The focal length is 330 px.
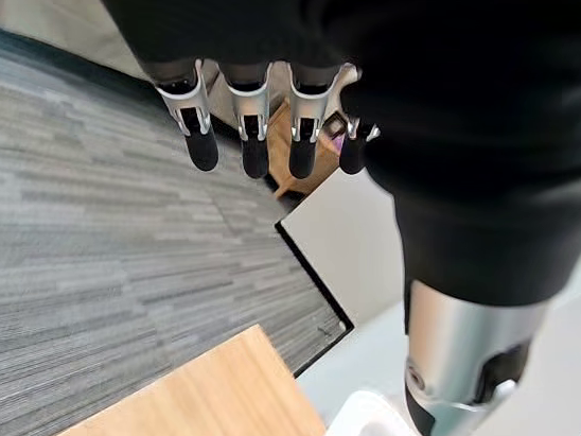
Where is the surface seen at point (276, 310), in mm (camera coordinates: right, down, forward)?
(-52, 343, 1197)

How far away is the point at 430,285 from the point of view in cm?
6.6

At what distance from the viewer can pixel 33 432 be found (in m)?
0.493

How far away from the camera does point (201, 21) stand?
67mm

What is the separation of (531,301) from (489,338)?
1.2 centimetres

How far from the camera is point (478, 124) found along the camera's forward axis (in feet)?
0.160

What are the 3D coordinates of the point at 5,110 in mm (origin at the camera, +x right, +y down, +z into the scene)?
(-762, -285, 928)

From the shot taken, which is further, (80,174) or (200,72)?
(80,174)

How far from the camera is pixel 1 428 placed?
0.471 m

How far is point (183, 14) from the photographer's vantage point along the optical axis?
66mm

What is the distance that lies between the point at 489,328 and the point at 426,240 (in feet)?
0.077

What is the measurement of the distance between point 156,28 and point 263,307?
114.5 centimetres

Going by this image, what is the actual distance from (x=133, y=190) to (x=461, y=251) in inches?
45.68

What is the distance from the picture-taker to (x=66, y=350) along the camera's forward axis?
61.2cm

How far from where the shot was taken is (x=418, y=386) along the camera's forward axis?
87 millimetres

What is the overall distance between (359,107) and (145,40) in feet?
0.159

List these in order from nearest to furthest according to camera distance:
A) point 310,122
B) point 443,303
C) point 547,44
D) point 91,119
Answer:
1. point 547,44
2. point 443,303
3. point 310,122
4. point 91,119

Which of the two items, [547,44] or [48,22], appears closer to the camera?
[547,44]

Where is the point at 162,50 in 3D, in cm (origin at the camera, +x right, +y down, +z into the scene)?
(-2.8, -3.6, 7.6)

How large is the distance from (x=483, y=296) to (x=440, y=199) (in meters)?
0.022

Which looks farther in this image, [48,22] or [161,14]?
[48,22]

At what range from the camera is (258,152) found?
0.586 ft

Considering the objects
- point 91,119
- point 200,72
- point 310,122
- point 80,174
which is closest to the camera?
point 200,72
